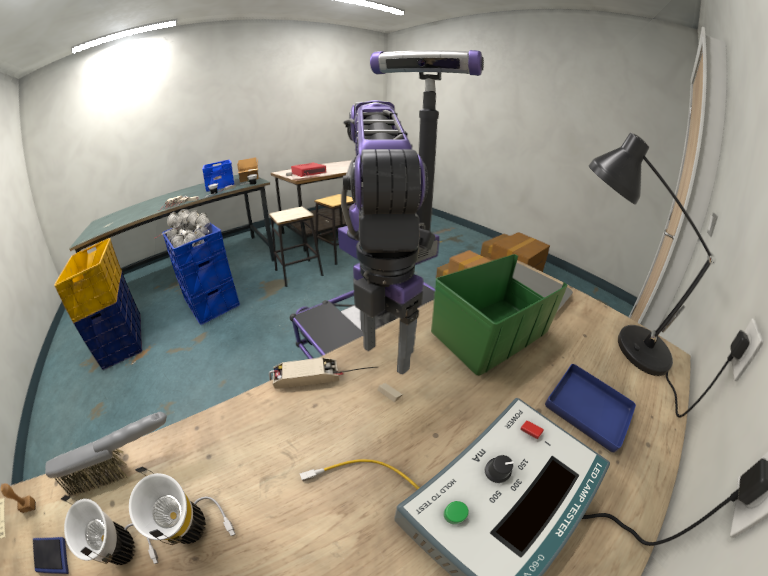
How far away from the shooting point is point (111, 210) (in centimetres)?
219.4

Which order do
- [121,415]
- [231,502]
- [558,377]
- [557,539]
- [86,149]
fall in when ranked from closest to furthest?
[557,539], [231,502], [558,377], [121,415], [86,149]

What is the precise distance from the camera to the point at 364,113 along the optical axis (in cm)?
39.9

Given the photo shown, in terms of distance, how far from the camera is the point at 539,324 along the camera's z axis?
1.687ft

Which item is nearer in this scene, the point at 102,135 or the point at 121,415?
the point at 121,415

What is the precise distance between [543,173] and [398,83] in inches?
98.03

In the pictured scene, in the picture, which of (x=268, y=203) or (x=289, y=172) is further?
(x=268, y=203)

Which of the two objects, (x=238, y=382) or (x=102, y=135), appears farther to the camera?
(x=102, y=135)

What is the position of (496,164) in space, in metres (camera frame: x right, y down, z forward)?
(1.272, -1.396, 2.953)

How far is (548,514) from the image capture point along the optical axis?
210mm

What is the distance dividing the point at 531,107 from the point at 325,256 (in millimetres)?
2636

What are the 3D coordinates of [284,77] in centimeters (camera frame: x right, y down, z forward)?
(-122.2, -258.6, 281.7)

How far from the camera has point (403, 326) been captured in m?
0.349

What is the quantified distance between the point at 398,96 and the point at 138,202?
370.9cm

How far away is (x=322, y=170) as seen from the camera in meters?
2.743

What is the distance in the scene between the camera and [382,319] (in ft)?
3.807

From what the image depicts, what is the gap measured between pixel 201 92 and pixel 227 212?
60.35 inches

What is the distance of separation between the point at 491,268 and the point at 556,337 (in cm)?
21.4

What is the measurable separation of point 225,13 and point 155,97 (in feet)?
3.862

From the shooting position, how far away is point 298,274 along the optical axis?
8.391 ft

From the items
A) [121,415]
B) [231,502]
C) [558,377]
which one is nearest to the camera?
[231,502]

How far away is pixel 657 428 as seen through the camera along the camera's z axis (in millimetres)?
327

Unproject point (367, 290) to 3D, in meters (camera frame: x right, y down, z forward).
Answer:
(-0.018, 0.003, 0.317)
